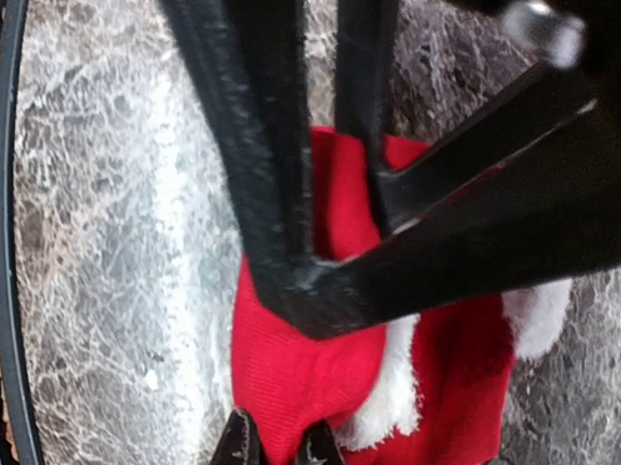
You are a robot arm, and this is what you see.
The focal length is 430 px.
the spot at pixel (283, 195) vs the spot at pixel (49, 266), which is further away
The spot at pixel (49, 266)
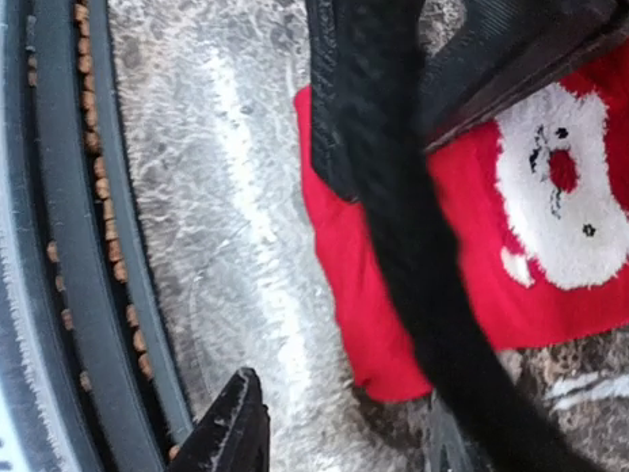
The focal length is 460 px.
the spot at pixel (37, 191) vs the spot at pixel (331, 144), which is further away
The spot at pixel (37, 191)
